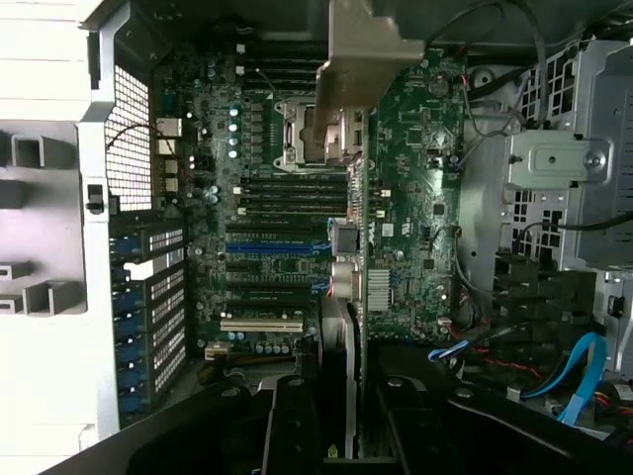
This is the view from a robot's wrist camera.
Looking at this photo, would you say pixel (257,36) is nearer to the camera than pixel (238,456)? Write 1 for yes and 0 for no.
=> 0
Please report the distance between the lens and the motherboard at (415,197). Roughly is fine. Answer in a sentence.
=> From the viewpoint of this photo, the motherboard at (415,197) is 0.40 meters away.
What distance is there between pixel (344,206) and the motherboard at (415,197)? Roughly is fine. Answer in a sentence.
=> The segment joining pixel (344,206) and the motherboard at (415,197) has a length of 0.07 meters.
